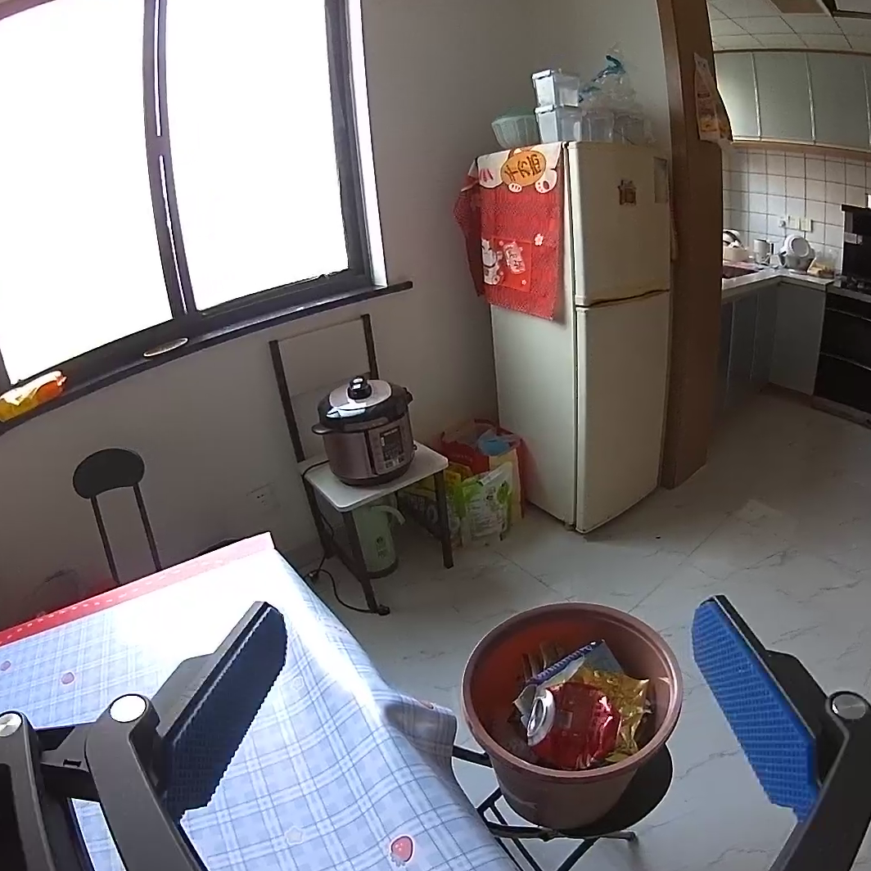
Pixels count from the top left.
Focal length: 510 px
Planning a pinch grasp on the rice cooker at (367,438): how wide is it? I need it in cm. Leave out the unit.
27.4
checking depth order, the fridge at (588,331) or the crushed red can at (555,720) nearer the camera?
crushed red can
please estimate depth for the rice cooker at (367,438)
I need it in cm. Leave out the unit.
137.3
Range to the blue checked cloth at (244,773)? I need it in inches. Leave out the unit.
16.0
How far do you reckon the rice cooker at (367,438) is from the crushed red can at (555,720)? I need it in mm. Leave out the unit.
1031
